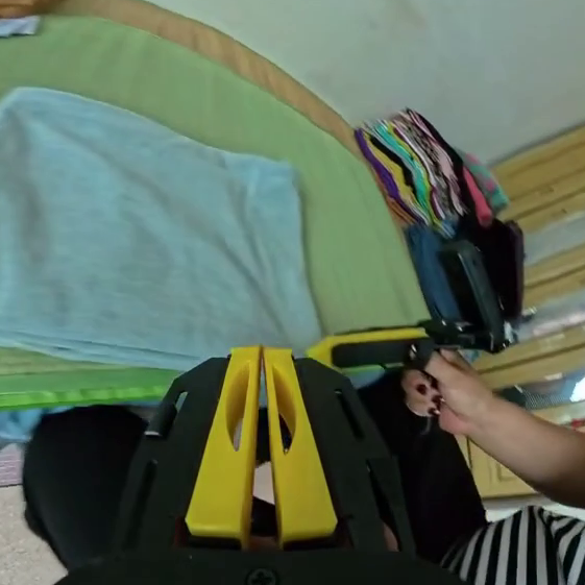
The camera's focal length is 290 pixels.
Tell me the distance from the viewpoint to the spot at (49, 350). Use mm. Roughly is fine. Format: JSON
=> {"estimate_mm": 172}
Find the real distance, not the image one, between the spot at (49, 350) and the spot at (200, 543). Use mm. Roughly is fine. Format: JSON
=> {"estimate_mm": 205}
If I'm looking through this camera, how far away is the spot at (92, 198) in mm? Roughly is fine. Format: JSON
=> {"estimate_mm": 262}
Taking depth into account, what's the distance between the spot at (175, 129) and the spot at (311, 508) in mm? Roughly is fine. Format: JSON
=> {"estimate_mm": 525}
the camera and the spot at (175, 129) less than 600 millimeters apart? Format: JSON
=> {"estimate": true}
